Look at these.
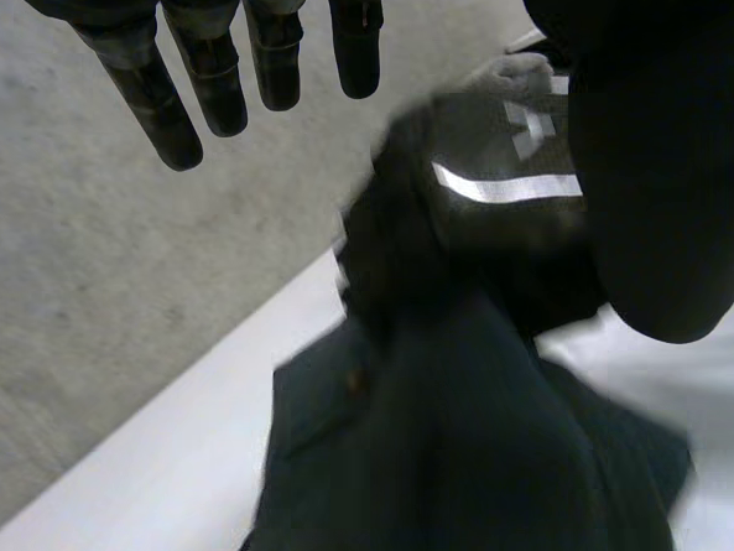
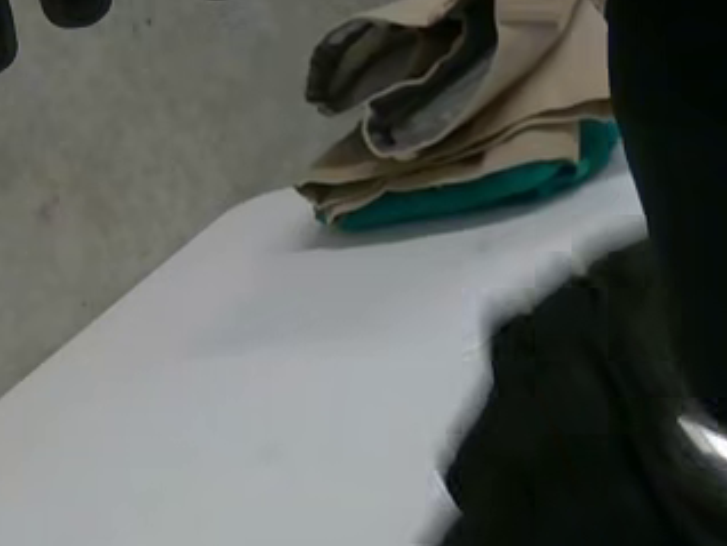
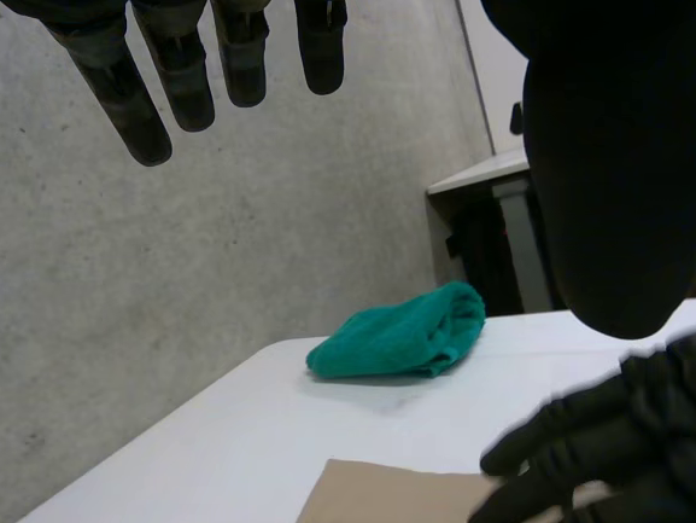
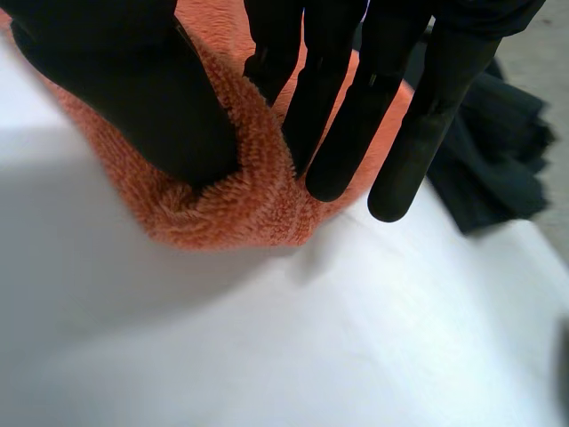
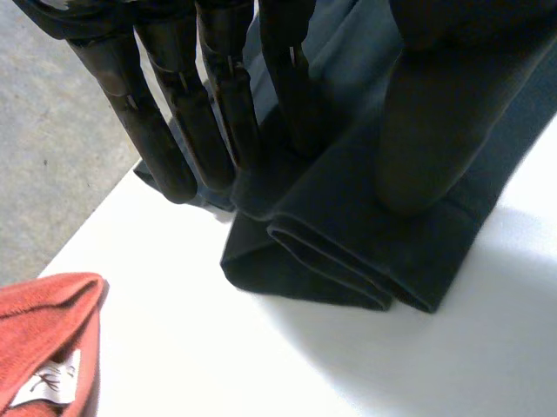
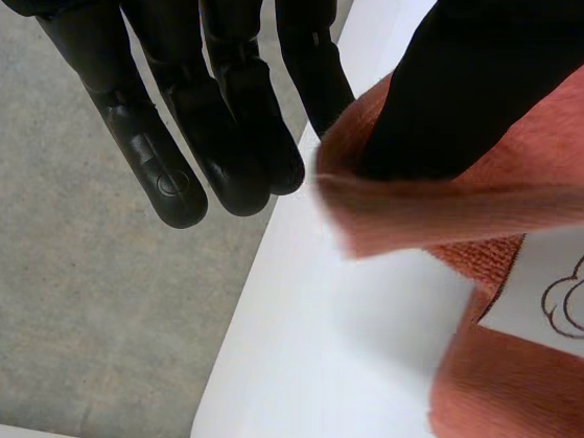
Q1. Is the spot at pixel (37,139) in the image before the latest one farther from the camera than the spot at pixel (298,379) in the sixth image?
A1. Yes.

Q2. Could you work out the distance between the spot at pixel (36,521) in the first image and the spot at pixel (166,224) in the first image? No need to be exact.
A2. Roughly 372 mm.

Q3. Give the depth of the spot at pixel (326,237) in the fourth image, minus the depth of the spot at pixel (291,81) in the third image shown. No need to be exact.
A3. -949 mm.

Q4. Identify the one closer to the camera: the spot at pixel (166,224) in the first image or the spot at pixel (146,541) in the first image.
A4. The spot at pixel (146,541) in the first image.

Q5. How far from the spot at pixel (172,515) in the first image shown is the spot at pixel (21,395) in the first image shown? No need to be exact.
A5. Roughly 269 mm.

